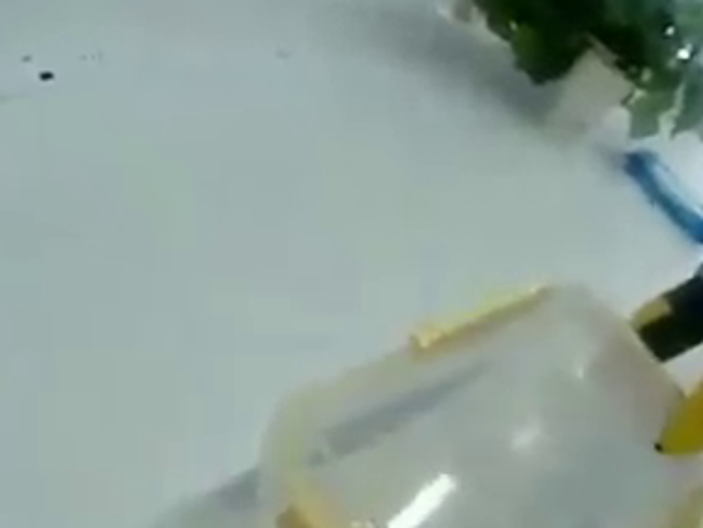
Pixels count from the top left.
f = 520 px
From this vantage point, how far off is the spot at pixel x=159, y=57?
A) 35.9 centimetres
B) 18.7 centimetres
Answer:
A
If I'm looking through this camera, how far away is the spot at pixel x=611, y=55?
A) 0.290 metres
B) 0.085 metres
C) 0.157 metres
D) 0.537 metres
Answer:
D
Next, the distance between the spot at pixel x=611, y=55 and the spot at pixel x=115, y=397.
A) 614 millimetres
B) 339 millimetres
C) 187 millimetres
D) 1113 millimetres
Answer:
A
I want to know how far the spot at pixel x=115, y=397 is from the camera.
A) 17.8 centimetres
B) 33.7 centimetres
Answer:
A
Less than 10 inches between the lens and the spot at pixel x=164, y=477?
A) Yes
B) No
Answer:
A
